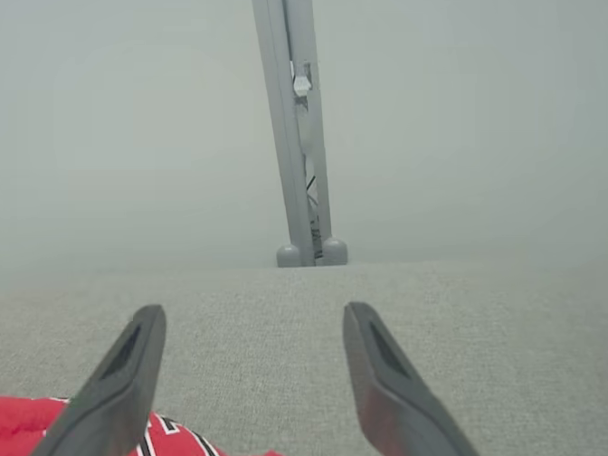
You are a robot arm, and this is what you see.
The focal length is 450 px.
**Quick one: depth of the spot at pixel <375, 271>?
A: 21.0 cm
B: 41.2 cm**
B

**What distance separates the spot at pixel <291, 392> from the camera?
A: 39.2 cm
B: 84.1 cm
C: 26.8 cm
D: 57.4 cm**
C

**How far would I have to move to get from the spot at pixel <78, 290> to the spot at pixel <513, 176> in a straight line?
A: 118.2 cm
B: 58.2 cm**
B

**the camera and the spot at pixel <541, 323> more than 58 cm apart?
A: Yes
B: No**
B

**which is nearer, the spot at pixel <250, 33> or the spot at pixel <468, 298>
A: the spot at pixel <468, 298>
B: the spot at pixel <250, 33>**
A

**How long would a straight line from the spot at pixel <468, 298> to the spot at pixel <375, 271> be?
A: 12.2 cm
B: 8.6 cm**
B

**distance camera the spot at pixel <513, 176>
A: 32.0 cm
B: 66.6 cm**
B

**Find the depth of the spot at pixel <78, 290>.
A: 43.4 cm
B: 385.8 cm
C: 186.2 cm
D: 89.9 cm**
A

